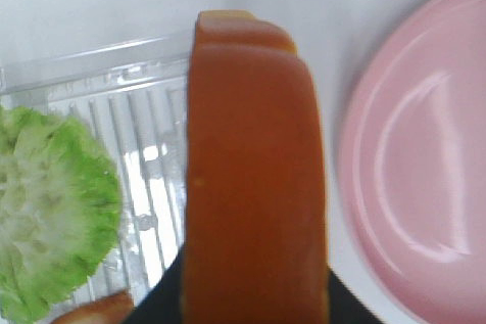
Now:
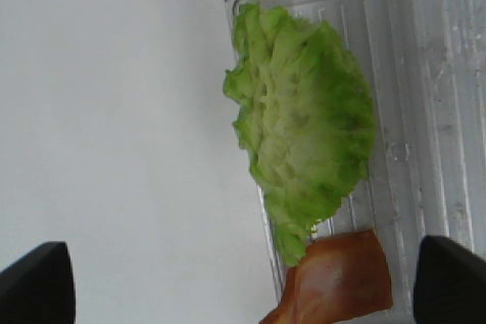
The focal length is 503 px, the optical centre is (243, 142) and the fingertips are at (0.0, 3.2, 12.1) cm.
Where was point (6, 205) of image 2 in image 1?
out of view
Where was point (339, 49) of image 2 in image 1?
[85, 138]
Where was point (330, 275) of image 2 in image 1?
out of view
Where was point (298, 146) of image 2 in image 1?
[50, 223]
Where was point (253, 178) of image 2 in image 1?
out of view
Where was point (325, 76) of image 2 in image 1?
[74, 161]
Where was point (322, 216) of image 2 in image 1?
[76, 283]
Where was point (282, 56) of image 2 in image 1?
[28, 147]
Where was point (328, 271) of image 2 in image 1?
out of view
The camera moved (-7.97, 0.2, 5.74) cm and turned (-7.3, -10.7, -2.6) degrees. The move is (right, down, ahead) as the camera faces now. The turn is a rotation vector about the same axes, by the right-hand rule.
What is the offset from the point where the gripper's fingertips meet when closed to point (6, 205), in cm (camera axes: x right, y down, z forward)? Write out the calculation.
Match in image 1: out of view, so can't triangulate
Depth ≈ 28.0 cm
Right of the camera ≈ -13.0 cm
Down from the camera ≈ 3.5 cm
From the fingertips = (right, down, depth) - fingertips = (-13.0, 3.5, 28.0) - (0.0, 3.2, 12.1) = (-13.0, 0.3, 15.9) cm
Is that point where the fingertips would close? no
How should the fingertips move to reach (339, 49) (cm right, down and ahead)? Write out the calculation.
Match in image 1: (85, 138)
Lens distortion: small
Without the rotation = (85, 138) rotated by (7.3, 10.7, 2.6) degrees = (184, 70)
Parallax in x = 184 - 339 = -155 px
Pixels from centre = 184 - 243 = -59 px
Depth = (focal length × move right - pixels from centre × move ahead) / parallax = (503 × (-7.97) - (-59) × 5.74) / (-155) = (-4008.91 - (-338.66)) / (-155) = -3670.25 / (-155) = 23.7 cm
Right of the camera = (x - centre x) × depth / focal length = (339 - 243) × 23.7 / 503 = 4.5 cm
Down from the camera = (y - centre y) × depth / focal length = (49 - 142) × 23.7 / 503 = -4.4 cm
From the fingertips = (right, down, depth) - fingertips = (4.5, -4.4, 23.7) - (0.0, 3.2, 12.1) = (4.5, -7.6, 11.6) cm
Is that point where the fingertips would close? no
